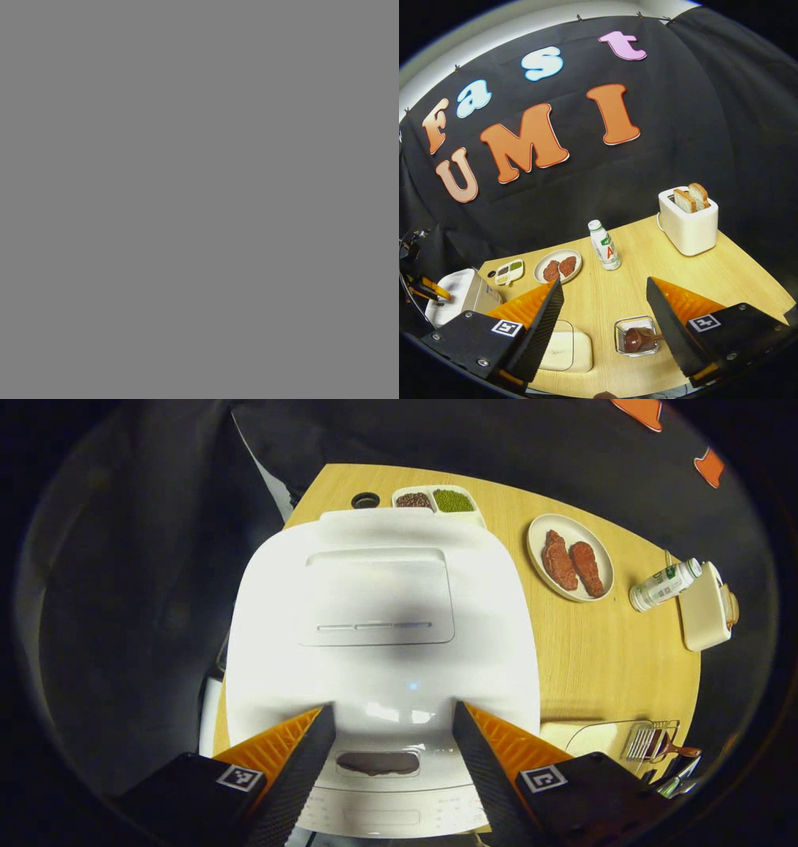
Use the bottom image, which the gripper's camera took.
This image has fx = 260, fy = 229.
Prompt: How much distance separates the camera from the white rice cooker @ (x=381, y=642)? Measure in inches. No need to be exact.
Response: around 6 in

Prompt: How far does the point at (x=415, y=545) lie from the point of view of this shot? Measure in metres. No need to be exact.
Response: around 0.18 m

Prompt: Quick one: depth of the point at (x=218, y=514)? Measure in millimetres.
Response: around 564 mm

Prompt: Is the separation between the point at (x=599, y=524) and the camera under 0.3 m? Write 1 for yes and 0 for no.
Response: 0

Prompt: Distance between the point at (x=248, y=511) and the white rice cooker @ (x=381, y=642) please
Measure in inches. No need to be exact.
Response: around 35 in

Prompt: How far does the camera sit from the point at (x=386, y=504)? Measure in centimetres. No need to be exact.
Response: around 45 cm

